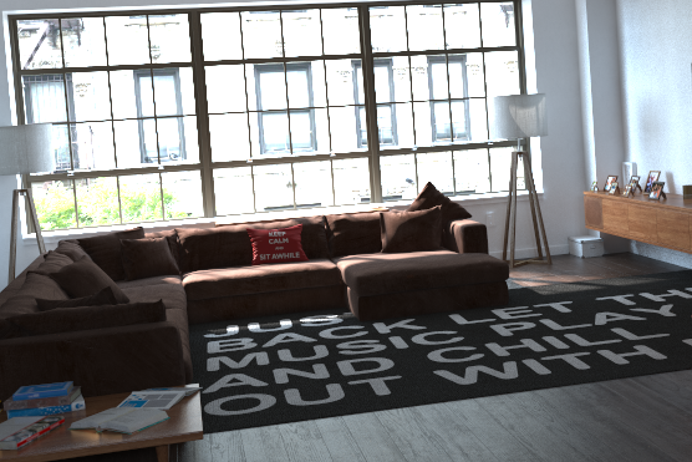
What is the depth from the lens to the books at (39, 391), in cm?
489.8
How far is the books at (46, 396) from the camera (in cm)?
490.1
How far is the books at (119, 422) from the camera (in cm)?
459.8
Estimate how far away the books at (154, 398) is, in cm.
497.1
